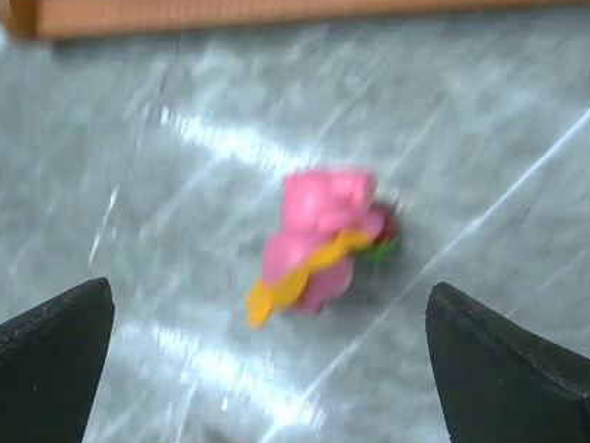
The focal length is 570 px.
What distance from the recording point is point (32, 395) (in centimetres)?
10.4

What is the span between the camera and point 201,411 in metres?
0.250

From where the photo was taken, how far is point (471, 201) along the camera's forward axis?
0.228m

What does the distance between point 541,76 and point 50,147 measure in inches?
9.24

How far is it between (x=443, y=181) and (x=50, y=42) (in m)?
0.219

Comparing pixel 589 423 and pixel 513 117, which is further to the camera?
pixel 513 117

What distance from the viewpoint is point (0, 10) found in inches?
10.48

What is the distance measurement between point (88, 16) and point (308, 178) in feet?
0.462

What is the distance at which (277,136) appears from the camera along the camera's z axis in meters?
0.257

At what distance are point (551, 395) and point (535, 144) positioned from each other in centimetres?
16.6

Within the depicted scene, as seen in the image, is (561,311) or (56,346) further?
(561,311)

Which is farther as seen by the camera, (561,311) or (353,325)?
(353,325)

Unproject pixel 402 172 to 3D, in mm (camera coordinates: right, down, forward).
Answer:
(44, -20, 238)

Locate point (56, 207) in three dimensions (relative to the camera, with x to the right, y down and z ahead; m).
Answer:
(-0.121, -0.007, 0.288)

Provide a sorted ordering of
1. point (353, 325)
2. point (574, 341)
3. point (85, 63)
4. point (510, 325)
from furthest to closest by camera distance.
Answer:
point (85, 63) > point (353, 325) > point (574, 341) > point (510, 325)

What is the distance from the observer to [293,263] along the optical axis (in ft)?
0.650

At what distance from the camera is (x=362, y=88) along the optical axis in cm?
24.8

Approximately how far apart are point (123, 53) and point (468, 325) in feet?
0.780

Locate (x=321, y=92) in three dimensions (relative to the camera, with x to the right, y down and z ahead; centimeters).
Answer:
(1.1, -5.7, 25.3)

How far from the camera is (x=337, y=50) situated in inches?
9.99

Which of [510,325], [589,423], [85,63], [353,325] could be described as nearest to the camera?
[589,423]

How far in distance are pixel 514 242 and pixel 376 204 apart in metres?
0.055

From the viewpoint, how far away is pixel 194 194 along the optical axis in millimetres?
265
